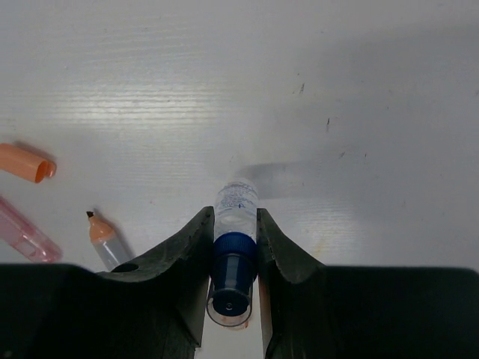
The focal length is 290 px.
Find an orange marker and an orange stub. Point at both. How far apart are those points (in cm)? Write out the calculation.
Orange marker: at (114, 253), depth ≈ 27.9 cm
Orange stub: at (22, 164), depth ≈ 24.9 cm
Difference across the image ≈ 10.7 cm
Depth difference = 27.9 - 24.9 = 3.0 cm
Straight-line distance = sqrt(difference across the image^2 + depth difference^2) = sqrt(10.7^2 + 3.0^2) = 11.1 cm
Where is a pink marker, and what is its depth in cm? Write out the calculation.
Pixel: (19, 232)
Edges: (12, 247), (32, 224)
Span in pixels = sqrt((32 - 12)^2 + (247 - 224)^2) = 30 px
Physical span ≈ 2.8 cm
Distance from the camera = focal length * physical span / span in pixels = 290 * 2.8 / 30 = 27.1 cm
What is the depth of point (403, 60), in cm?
23.2
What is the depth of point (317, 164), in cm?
25.6
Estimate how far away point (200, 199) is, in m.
0.269
